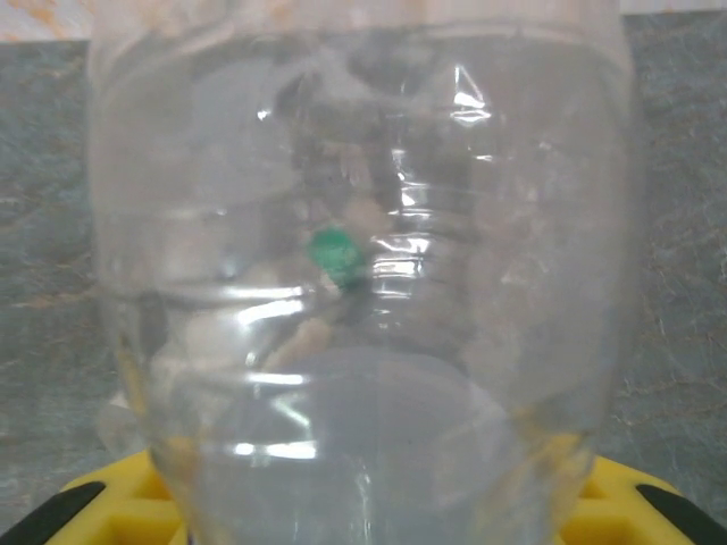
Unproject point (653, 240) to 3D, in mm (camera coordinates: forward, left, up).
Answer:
(295, -191, 19)

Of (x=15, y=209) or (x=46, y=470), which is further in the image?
(x=15, y=209)

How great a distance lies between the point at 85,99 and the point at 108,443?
0.353 meters

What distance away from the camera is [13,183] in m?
0.421

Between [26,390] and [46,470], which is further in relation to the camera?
[26,390]

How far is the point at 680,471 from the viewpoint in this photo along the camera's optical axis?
0.239m

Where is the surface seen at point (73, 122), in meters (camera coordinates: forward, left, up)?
(0.444, 0.297, 0.148)

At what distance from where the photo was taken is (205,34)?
11.29 inches

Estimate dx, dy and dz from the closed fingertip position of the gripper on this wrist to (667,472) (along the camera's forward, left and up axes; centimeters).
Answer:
(14.7, -16.3, -7.6)

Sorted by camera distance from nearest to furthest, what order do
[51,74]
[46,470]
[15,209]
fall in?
[46,470], [15,209], [51,74]

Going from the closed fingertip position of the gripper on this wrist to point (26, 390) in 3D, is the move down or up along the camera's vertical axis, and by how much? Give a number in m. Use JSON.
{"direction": "down", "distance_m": 0.055}

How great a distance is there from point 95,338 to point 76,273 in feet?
0.219

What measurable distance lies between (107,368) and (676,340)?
384 millimetres

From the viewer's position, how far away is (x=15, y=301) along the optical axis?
362 mm

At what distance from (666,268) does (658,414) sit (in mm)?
95

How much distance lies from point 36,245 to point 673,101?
1.759 ft

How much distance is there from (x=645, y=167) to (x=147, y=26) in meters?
0.361

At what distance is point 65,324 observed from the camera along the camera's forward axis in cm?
34.5

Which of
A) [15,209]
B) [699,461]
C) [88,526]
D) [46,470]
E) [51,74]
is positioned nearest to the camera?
[88,526]

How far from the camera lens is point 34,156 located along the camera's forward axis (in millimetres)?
432

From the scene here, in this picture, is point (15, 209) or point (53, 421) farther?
point (15, 209)

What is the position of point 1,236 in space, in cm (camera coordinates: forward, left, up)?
(39.5, 32.9, 2.9)

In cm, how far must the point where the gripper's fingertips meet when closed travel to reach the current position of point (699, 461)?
24.2

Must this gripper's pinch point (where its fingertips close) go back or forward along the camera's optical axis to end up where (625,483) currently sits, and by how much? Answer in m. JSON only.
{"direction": "back", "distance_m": 0.030}

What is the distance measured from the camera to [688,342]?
10.44 inches

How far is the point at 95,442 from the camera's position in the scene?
0.987 feet

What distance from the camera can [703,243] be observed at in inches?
11.36
